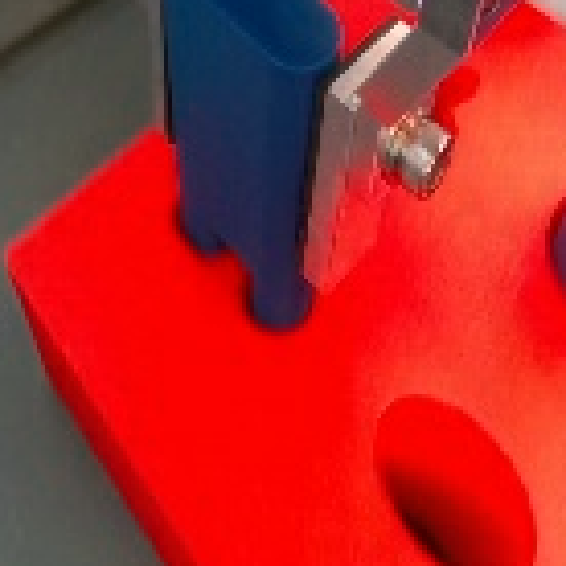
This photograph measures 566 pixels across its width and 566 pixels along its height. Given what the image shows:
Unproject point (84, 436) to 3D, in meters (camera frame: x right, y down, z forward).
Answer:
(-0.062, 0.036, 0.194)

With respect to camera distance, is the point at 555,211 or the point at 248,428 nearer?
the point at 248,428

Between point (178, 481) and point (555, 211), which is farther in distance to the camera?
point (555, 211)

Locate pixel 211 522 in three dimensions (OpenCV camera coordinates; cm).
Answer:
(-1.6, 3.9, 13.7)

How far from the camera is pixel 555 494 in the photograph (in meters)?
0.144

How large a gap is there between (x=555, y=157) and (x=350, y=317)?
73 mm

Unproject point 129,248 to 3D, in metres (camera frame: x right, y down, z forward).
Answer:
(-0.041, -0.007, 0.167)

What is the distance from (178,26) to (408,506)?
0.111 metres

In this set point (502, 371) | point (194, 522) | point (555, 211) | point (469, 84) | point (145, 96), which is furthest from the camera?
point (145, 96)

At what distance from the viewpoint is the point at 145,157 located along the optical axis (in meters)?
0.182

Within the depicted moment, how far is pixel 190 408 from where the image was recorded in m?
0.148

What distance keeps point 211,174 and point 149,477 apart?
5.3cm

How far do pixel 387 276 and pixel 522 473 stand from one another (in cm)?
4.7

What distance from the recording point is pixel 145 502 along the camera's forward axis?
15.1 centimetres

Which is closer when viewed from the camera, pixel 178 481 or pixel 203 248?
pixel 178 481

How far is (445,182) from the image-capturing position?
0.182 metres

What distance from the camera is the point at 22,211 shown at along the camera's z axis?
233mm

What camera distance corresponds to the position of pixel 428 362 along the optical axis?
15.7 cm

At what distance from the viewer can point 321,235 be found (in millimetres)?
128

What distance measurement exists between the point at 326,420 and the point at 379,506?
0.019 meters

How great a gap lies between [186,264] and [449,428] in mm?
71

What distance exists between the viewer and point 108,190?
0.578ft

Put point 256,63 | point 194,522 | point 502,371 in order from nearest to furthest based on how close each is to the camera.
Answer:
point 256,63 → point 194,522 → point 502,371
